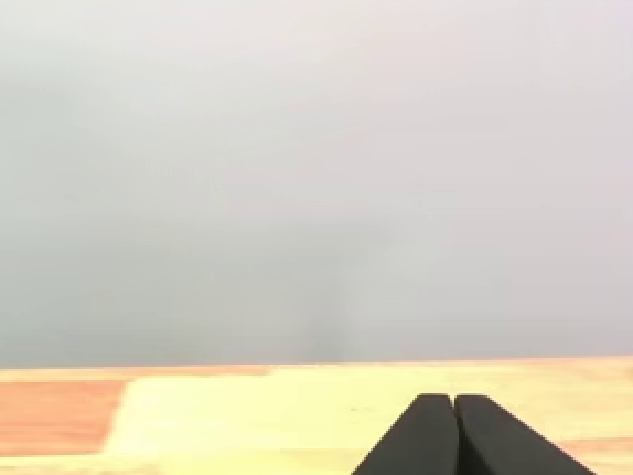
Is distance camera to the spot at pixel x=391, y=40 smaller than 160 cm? yes
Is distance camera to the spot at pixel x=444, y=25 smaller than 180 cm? yes
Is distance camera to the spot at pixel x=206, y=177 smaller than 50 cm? no
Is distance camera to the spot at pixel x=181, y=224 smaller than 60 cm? no
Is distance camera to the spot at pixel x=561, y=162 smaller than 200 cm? yes
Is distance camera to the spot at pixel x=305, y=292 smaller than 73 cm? no
